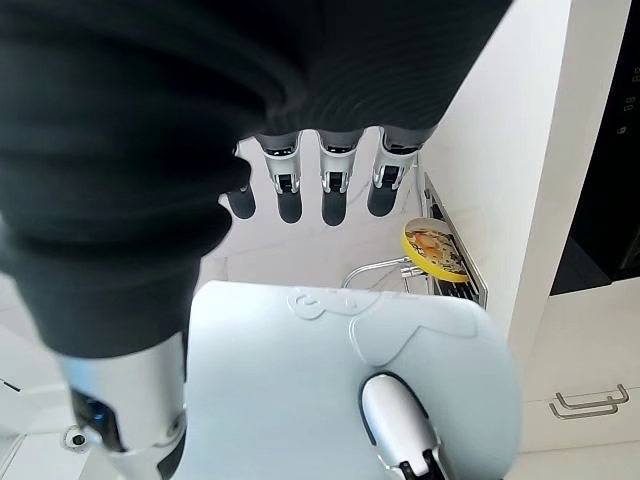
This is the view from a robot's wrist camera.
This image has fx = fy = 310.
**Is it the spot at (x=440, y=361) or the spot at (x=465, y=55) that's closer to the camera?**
The spot at (x=465, y=55)

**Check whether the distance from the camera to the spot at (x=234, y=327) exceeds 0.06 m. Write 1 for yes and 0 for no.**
1

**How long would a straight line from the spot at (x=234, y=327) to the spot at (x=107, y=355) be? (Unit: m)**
0.095 m

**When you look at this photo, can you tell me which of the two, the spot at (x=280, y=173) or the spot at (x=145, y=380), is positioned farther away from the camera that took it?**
The spot at (x=280, y=173)

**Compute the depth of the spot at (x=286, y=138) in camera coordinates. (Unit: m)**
0.121 m

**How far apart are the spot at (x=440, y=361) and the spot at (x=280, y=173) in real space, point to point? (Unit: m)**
0.118 m

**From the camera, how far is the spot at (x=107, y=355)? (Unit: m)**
0.062 m

